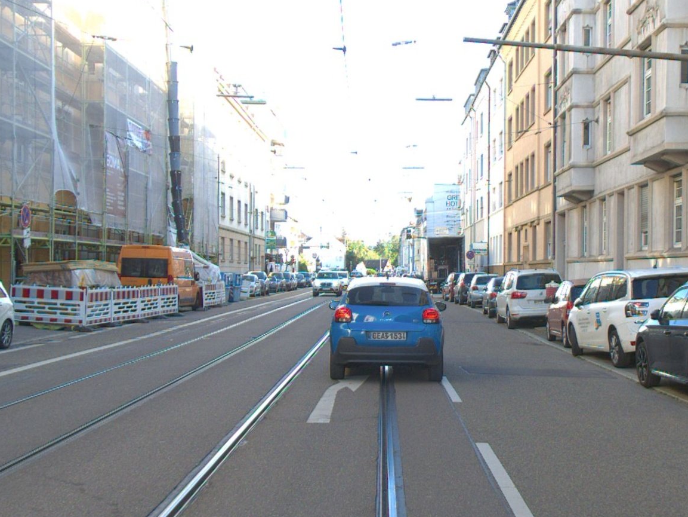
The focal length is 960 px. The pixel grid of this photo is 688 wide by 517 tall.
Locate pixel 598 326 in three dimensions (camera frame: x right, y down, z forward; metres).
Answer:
(4.82, 1.22, 17.99)

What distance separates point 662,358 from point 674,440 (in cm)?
431

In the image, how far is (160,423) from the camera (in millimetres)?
10259

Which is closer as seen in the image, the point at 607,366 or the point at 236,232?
the point at 607,366

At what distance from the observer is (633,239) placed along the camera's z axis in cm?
2957

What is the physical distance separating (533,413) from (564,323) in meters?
11.5

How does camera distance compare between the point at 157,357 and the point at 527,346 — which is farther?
the point at 527,346

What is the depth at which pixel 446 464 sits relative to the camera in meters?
7.93

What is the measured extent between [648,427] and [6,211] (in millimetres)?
25224

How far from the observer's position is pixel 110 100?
37110 mm

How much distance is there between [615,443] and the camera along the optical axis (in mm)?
9077

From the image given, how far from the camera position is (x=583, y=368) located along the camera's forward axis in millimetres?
16834

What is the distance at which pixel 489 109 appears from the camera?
2762 inches

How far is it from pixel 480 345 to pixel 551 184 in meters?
23.7

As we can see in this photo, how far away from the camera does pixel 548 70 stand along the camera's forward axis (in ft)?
150

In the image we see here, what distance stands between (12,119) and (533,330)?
15.8 meters

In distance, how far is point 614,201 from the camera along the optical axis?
31959mm

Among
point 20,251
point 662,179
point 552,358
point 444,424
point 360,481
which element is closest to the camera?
point 360,481

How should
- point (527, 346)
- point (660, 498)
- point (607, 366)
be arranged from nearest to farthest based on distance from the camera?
point (660, 498) < point (607, 366) < point (527, 346)

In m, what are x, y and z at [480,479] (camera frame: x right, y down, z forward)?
(1.05, 1.62, 7.36)

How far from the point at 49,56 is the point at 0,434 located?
74.9ft

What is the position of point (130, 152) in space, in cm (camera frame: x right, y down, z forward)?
(-864, -406, 3979)

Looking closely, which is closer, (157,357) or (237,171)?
(157,357)
